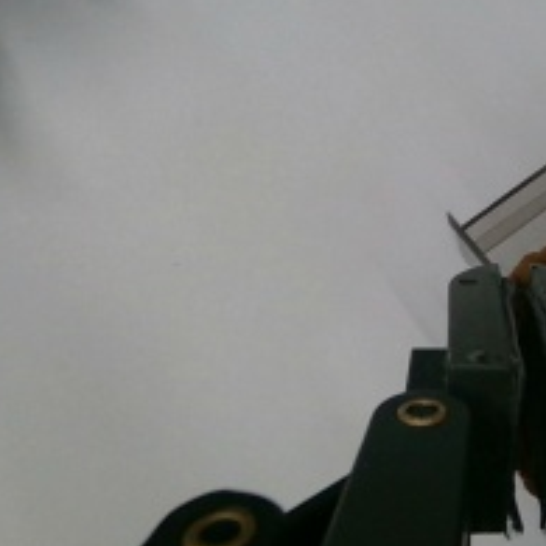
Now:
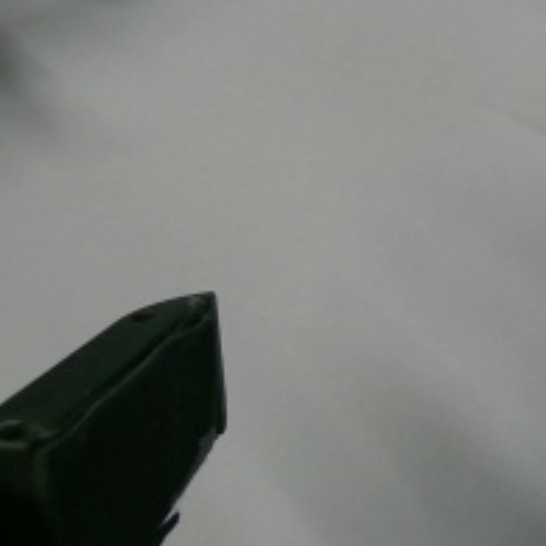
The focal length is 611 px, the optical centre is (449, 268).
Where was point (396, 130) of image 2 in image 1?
[302, 262]
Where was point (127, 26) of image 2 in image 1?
[94, 36]
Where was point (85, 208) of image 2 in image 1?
[34, 258]
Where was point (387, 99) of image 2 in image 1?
[304, 222]
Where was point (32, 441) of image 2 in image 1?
on the gripper
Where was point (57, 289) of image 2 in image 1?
[3, 341]
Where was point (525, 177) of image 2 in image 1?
[389, 353]
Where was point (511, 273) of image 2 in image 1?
[352, 445]
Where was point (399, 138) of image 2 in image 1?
[302, 273]
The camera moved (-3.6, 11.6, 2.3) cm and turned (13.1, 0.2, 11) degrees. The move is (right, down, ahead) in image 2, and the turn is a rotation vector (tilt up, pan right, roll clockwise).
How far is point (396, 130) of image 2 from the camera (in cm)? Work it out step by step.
Same point in image 1: (302, 262)
Lens distortion: small
Corrected for the turn = (302, 262) rotated by (-13.1, -0.2, -11) degrees = (311, 433)
Disparity in y = 433 - 130 = 303 px
Pixels from centre = 433 - 268 = 165 px
Depth = (focal length * move down - pixels from centre * move ahead) / disparity = (611 * 11.6 - 165 * 2.3) / 303 = (7087.6 - 379.5) / 303 = 6708.1 / 303 = 22.1 cm
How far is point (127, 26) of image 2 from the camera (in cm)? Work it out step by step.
Same point in image 1: (94, 36)
Lens distortion: small
Corrected for the turn = (94, 36) rotated by (-13.1, -0.2, -11) degrees = (84, 252)
Disparity in y = 252 - 26 = 226 px
Pixels from centre = 252 - 268 = -16 px
Depth = (focal length * move down - pixels from centre * move ahead) / disparity = (611 * 11.6 - (-16) * 2.3) / 226 = (7087.6 - (-36.8)) / 226 = 7124.4 / 226 = 31.5 cm
